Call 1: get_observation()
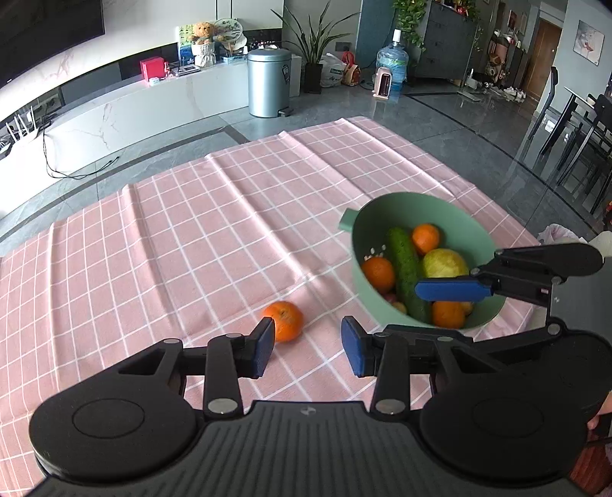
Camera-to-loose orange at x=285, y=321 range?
It's about 27.8 cm away.
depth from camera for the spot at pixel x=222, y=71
Roughly 136.7 cm.
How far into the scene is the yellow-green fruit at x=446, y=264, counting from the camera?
Around 30.6 cm.
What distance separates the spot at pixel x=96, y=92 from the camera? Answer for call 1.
I'd say 115.2 cm.
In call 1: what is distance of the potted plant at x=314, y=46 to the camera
Estimated at 162.6 cm.
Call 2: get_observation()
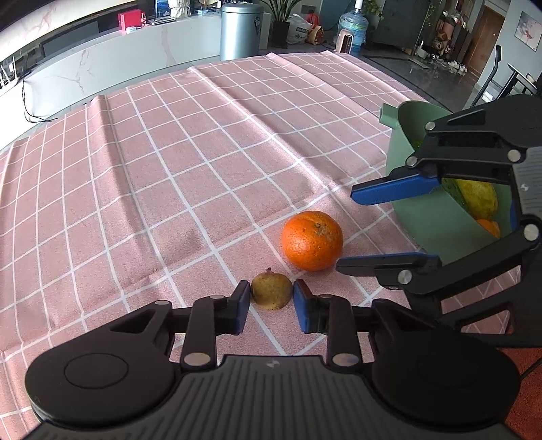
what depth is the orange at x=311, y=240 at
Close to 16.2 cm.
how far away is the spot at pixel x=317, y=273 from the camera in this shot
Roughly 18.6 cm.
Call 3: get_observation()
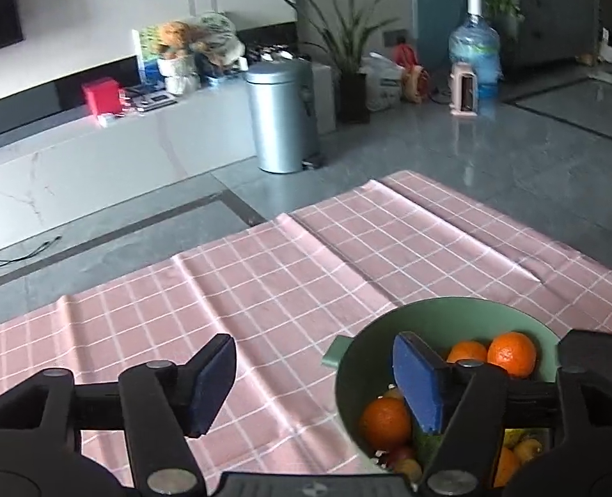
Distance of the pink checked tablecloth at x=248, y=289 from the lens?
That's 59.0 cm.
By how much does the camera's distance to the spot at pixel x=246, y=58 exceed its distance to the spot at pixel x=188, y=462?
Something like 187.8 cm.
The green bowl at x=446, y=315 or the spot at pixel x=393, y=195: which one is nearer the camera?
Going with the green bowl at x=446, y=315.
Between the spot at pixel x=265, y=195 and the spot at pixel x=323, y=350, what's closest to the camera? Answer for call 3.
I'd say the spot at pixel x=323, y=350.
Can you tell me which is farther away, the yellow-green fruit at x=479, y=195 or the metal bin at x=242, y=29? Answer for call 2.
the metal bin
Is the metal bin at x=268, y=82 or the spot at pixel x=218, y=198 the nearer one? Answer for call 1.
The spot at pixel x=218, y=198 is in front.
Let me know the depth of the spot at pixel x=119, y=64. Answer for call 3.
It's about 175.2 cm away.
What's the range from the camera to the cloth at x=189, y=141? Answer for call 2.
25.3 cm from the camera.
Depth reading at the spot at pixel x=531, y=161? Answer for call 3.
It's 173.0 cm away.
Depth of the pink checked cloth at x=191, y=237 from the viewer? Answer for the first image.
38.4 cm or so.
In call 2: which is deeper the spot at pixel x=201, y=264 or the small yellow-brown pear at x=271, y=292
Farther: the spot at pixel x=201, y=264
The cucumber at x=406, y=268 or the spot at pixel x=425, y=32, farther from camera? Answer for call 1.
I think the spot at pixel x=425, y=32.
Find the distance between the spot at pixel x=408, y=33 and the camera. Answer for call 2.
Depth: 215.1 cm.
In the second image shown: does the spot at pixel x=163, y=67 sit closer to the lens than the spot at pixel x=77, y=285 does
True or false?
False.
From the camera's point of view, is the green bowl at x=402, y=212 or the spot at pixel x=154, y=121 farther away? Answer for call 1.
The spot at pixel x=154, y=121 lies farther out.
